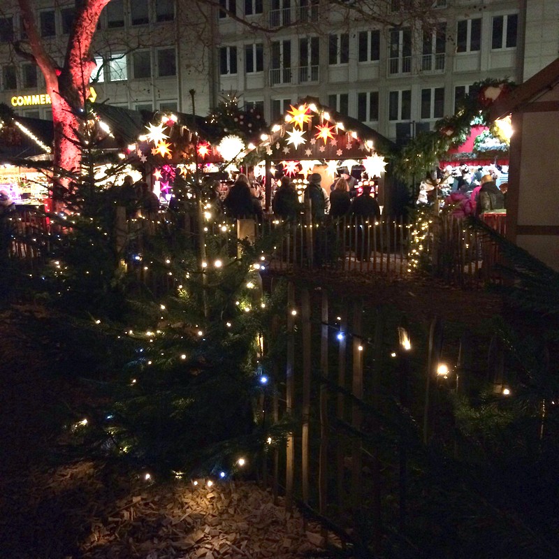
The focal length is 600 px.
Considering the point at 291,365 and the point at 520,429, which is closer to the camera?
the point at 520,429

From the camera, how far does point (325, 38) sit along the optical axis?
17266 millimetres

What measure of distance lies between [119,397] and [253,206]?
10.7 metres

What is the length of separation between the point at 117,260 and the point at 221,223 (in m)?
2.11

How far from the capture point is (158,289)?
8.28 meters

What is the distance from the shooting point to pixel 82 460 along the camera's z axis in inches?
152

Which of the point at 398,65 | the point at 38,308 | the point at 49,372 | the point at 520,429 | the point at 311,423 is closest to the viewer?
the point at 520,429

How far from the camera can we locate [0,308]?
884 centimetres

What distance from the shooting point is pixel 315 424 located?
365 cm

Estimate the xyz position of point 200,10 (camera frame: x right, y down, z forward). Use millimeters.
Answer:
(-1934, -6611, 14758)

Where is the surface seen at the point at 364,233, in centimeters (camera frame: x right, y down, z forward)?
(170, -93, 1202)

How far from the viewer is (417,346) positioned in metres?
6.61

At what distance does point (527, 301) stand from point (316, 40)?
40.9 metres

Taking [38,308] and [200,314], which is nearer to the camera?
[200,314]

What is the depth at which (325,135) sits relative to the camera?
1544 cm

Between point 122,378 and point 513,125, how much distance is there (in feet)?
24.3

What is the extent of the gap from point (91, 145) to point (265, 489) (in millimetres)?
3901

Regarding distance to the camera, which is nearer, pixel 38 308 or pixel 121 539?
pixel 121 539

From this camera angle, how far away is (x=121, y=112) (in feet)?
54.3

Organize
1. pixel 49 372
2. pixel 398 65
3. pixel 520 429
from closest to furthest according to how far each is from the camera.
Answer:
pixel 520 429 < pixel 49 372 < pixel 398 65

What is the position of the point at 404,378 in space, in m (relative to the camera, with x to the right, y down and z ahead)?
(0.64, 0.51, 3.07)

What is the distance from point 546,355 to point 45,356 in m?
5.22

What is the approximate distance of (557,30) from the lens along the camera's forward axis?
32406 millimetres
